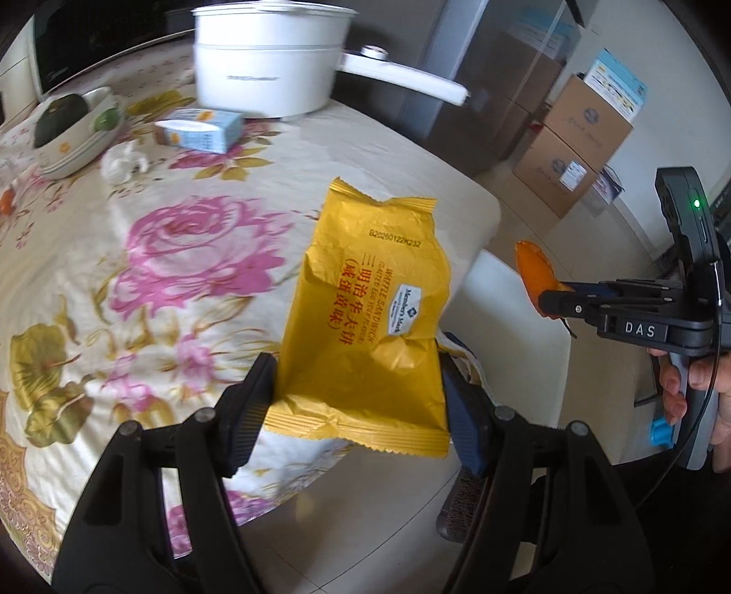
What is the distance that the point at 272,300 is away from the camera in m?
0.201

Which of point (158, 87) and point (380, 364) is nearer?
point (380, 364)

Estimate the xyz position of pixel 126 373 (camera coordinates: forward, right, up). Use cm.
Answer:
(14.8, -16.5, -6.3)

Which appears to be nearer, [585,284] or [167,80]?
[585,284]

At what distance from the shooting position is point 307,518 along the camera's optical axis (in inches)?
13.67

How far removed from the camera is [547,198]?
99.5 cm

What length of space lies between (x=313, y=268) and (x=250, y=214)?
158 millimetres

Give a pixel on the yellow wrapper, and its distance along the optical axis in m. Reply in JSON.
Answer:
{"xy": [366, 320], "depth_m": 0.108}

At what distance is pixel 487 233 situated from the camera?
0.303 metres

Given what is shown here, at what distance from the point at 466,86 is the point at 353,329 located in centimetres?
52.7

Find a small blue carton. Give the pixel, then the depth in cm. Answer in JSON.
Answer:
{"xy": [201, 130], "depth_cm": 25.2}

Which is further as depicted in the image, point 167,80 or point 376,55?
point 167,80

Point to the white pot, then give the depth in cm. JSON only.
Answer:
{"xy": [270, 60], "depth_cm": 24.0}

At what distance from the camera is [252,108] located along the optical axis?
0.295 m

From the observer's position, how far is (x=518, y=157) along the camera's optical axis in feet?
3.583

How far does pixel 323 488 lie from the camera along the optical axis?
0.380 meters

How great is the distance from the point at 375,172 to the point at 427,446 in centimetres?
29.4

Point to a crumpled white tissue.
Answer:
(124, 160)

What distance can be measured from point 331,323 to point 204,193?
22.0 centimetres

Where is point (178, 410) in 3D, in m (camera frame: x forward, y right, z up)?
(0.149, -0.117, -0.082)

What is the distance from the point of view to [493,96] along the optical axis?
48.4 centimetres
